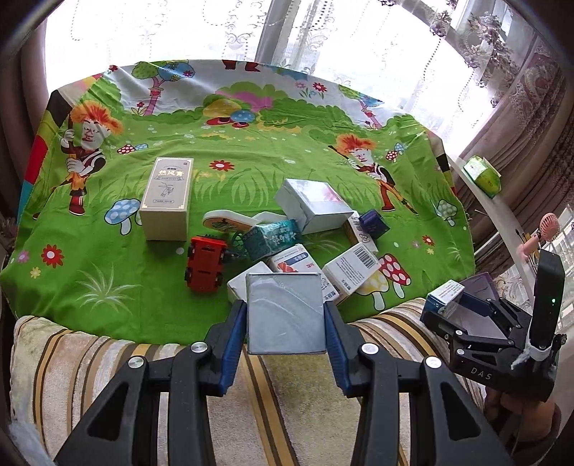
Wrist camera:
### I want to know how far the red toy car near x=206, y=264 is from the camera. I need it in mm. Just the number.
194

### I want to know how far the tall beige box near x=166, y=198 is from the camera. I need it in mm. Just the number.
202

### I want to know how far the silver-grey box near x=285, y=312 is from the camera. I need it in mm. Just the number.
107

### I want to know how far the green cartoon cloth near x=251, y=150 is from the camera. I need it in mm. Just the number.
382

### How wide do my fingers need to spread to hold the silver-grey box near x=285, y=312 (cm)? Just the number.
3.8

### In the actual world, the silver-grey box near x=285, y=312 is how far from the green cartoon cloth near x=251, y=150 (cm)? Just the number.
35.3

